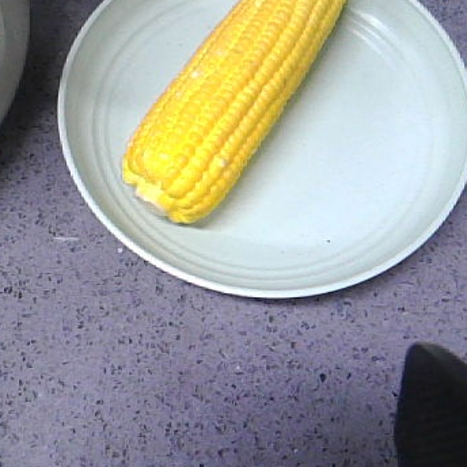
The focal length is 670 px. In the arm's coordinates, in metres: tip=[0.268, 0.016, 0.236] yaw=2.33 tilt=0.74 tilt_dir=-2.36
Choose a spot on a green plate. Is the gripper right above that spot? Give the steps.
Green plate: at (376, 178)
Where the gripper would land: (197, 446)
Offset right in the image ≈ 0.084 m
Offset up in the image ≈ 0.123 m
Image right, in the arm's axes = (cos(yaw), sin(yaw)) = (cos(2.33), sin(2.33)) = (-0.688, 0.725)
Image up, in the arm's axes = (-sin(yaw), cos(yaw)) = (-0.725, -0.688)
Move = offset right · image right + offset up · image up = 0.084 · (-0.688, 0.725) + 0.123 · (-0.725, -0.688) = (-0.147, -0.024) m
New position = tip + move = (0.268, 0.016) + (-0.147, -0.024) = (0.121, -0.008) m
Length of the move = √((-0.147)² + (-0.024)²) = 0.149 m
Lined up (within 0.02 m)? 0.149 ≥ 0.02, so no
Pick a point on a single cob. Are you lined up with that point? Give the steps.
Single cob: at (240, 73)
Where the gripper would land: (197, 446)
Offset right in the image ≈ 0.016 m
Offset up in the image ≈ 0.154 m
Image right, in the arm's axes = (cos(yaw), sin(yaw)) = (cos(2.33), sin(2.33)) = (-0.688, 0.725)
Image up, in the arm's axes = (-sin(yaw), cos(yaw)) = (-0.725, -0.688)
Move = offset right · image right + offset up · image up = 0.016 · (-0.688, 0.725) + 0.154 · (-0.725, -0.688) = (-0.123, -0.094) m
New position = tip + move = (0.268, 0.016) + (-0.123, -0.094) = (0.145, -0.078) m
Length of the move = √((-0.123)² + (-0.094)²) = 0.155 m
Lined up (within 0.02 m)? 0.155 ≥ 0.02, so no
